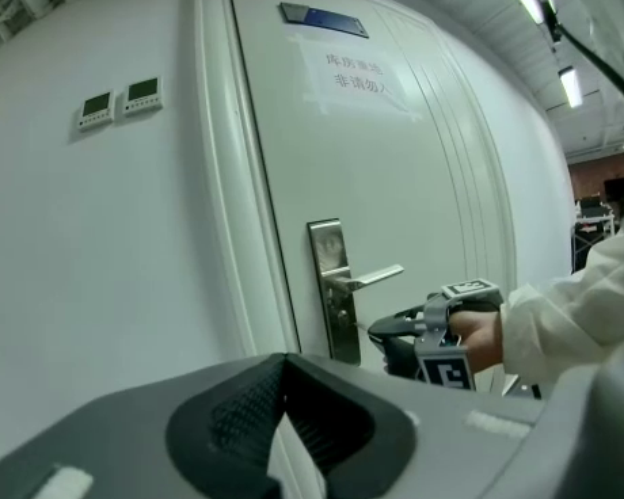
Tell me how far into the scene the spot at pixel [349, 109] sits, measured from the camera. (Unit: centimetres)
43.1cm.
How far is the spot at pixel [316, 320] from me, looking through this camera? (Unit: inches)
15.2in.
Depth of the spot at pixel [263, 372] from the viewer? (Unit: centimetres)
8.2cm.
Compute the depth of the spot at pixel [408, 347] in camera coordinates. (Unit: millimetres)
273mm.
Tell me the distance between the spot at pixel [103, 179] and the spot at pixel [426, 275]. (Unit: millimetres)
739mm.
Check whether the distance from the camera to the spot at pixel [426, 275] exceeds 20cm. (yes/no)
Yes.
